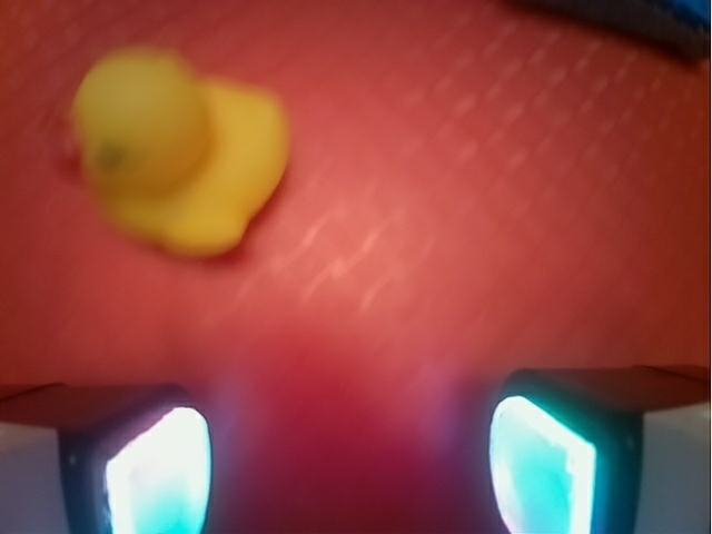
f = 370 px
How far does the spot at pixel (374, 394) lie from the point of view of this shot in cm? A rough figure will do. 9 cm.
How far into the scene is the spot at pixel (523, 188), counting from the camera in cm? A rough figure will do. 9 cm.
Please tell me the depth of the spot at pixel (97, 269) as seen from the camera. [cm] A rough figure will do. 9 cm.
What's the camera depth reading for the spot at pixel (389, 389) in cm? A rough figure will do. 9 cm.
